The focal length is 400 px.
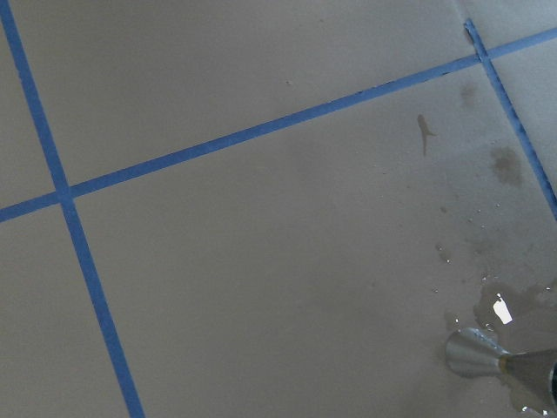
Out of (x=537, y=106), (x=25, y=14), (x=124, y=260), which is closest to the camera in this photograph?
(x=124, y=260)

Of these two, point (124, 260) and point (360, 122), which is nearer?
point (124, 260)

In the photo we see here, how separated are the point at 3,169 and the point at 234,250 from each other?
194 mm

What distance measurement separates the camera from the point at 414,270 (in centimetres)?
35.1

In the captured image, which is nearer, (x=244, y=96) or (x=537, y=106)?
(x=244, y=96)

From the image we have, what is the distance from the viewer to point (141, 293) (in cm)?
31.9

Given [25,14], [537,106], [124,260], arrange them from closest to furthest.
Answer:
[124,260], [25,14], [537,106]

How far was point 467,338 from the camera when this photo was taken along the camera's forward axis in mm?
340

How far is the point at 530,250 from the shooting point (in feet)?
1.21

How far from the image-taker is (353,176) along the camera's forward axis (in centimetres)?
35.8

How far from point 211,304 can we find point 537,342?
0.942 ft

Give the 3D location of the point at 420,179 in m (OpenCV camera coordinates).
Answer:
(0.128, -0.028, 0.366)

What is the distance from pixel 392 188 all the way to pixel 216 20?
21.8 cm

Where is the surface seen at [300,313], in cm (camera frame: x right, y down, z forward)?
(1.8, 8.4, 33.3)

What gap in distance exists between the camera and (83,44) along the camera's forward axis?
34.4 cm

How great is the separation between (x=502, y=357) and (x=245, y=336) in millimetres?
195

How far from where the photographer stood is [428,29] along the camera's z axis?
0.39 metres

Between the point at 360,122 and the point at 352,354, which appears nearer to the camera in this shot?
the point at 352,354

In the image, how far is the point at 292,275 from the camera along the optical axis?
0.34m

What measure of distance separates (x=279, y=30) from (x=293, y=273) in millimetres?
220

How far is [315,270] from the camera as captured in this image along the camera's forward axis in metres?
0.34

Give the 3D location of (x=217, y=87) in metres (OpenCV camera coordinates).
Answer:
(-0.054, -0.108, 0.354)

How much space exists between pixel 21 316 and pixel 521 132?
1.517ft
